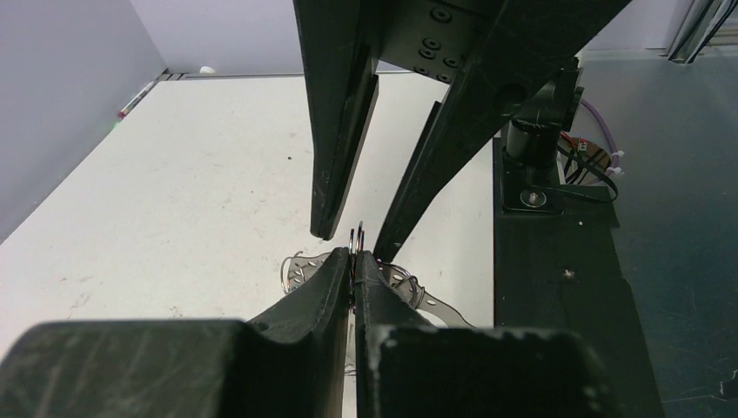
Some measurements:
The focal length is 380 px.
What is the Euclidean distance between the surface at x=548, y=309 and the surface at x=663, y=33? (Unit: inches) 22.2 inches
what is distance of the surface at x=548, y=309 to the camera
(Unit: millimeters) 377 millimeters
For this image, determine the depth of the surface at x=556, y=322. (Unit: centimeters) 36.7 centimeters
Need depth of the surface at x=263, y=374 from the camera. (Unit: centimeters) 4.5 centimeters
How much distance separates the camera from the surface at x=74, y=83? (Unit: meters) 0.688 meters
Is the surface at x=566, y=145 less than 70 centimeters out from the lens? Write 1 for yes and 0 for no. 1
